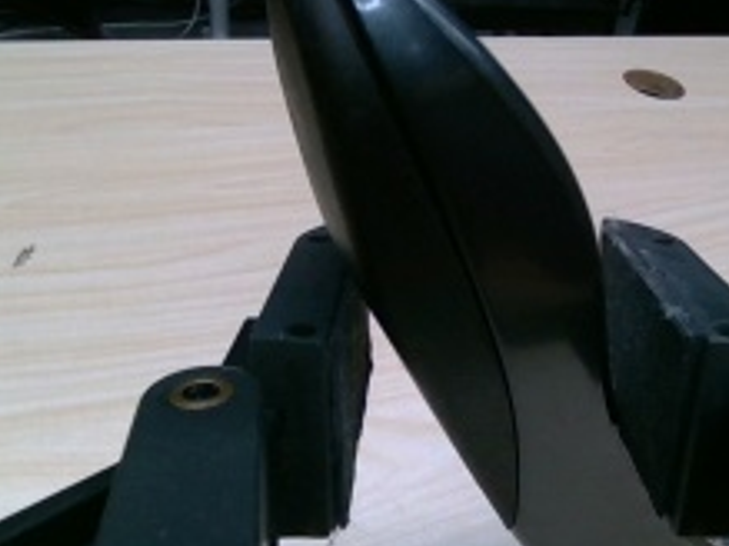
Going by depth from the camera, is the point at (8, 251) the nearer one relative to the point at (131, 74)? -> Yes
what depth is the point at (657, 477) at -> That's 8.4cm.
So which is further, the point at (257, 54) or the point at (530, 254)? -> It would be the point at (257, 54).
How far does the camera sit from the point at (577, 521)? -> 11.6cm.
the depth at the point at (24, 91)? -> Roughly 44.7cm from the viewpoint.
